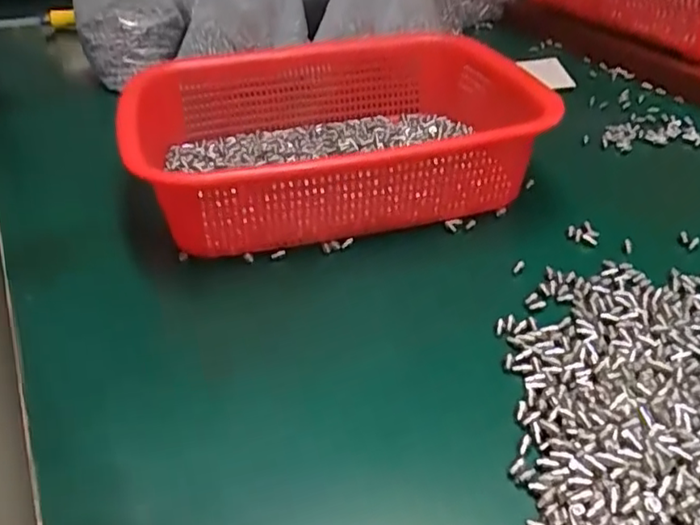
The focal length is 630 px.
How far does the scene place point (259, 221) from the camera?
0.392 m

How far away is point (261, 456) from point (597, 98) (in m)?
0.438

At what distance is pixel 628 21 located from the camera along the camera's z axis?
2.057 feet

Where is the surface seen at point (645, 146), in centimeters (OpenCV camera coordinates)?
(23.9, -9.4, 52.4)

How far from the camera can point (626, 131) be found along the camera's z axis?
1.744ft

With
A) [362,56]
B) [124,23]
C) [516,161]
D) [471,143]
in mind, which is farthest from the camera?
[124,23]

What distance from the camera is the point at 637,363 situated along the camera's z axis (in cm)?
32.2

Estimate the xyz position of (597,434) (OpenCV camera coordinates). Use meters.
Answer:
(0.107, 0.075, 0.278)

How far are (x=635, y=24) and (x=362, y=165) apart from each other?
406 mm

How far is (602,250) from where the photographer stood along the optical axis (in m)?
0.409

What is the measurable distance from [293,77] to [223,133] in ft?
0.254

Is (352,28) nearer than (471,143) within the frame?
No

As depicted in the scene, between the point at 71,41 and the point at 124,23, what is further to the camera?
the point at 71,41

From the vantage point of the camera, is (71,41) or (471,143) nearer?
(471,143)

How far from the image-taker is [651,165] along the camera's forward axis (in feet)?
1.643

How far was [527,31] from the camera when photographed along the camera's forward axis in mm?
755

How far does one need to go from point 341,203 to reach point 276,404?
19.0 centimetres

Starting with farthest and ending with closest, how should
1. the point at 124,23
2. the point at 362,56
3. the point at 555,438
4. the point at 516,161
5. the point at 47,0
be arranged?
1. the point at 47,0
2. the point at 124,23
3. the point at 362,56
4. the point at 516,161
5. the point at 555,438

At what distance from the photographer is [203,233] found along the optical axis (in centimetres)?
38.7

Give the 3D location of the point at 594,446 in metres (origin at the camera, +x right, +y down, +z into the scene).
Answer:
(0.104, 0.078, 0.274)

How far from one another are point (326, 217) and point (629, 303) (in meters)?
0.183

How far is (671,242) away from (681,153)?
0.458 feet

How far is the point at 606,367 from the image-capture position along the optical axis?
1.043 ft
